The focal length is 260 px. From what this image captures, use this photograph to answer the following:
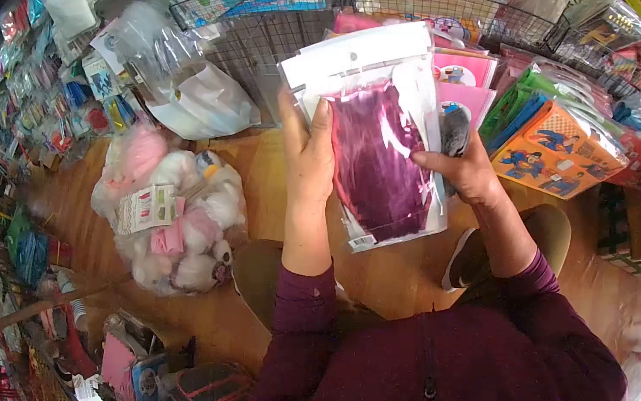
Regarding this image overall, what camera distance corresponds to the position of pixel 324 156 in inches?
10.14

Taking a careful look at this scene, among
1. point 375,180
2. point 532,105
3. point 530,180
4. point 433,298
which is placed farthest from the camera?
point 433,298

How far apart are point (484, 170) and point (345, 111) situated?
16.4 cm

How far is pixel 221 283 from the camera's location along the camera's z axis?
30.42 inches

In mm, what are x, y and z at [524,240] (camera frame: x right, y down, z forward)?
(261, 50, 260)

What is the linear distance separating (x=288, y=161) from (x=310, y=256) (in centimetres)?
11.4

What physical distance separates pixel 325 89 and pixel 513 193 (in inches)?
35.77

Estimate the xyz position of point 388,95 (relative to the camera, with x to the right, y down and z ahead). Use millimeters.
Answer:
(65, -105, 241)

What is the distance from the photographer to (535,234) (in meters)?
0.396

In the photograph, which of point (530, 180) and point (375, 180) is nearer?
point (375, 180)

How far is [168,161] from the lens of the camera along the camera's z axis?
0.815 metres

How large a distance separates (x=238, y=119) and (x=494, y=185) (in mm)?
743

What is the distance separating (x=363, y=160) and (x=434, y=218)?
134mm

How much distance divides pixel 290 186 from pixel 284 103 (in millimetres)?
87

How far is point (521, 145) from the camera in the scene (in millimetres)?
426

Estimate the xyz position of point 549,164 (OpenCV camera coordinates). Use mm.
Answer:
(531, -94, 436)

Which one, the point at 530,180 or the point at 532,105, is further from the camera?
the point at 530,180

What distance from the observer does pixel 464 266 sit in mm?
618

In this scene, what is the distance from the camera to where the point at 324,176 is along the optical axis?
0.878 ft

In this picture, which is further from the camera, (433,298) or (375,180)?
(433,298)

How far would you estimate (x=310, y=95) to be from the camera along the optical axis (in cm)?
25.0

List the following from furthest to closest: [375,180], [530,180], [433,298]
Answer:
[433,298], [530,180], [375,180]

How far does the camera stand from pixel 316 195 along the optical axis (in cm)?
27.8
